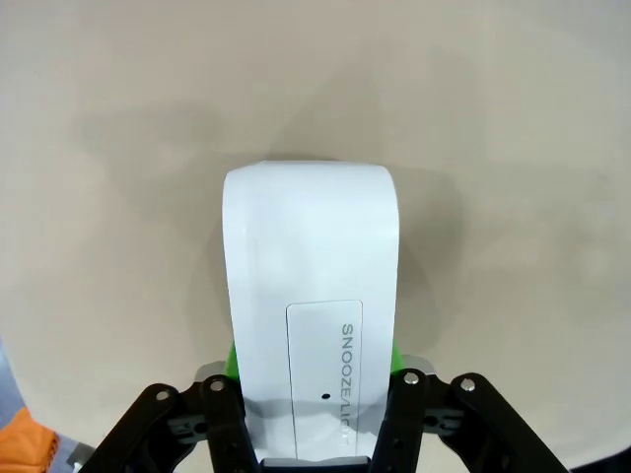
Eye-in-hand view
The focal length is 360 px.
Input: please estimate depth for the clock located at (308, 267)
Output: 0.089 meters
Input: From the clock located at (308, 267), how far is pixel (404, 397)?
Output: 0.048 meters
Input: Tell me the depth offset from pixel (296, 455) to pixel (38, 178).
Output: 0.046 meters
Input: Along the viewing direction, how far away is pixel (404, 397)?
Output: 0.095 meters
